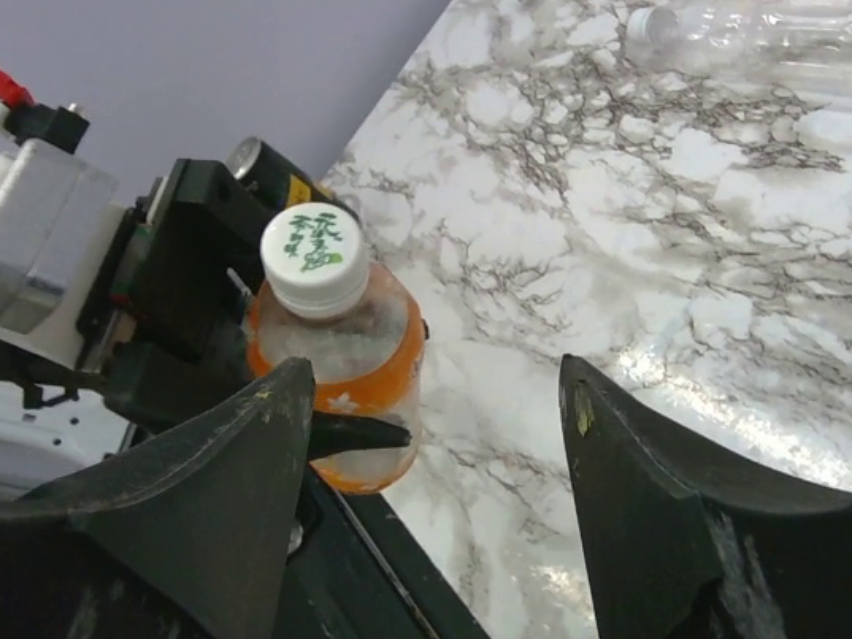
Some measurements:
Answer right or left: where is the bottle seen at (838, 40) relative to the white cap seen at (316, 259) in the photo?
right
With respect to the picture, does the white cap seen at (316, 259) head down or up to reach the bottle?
up
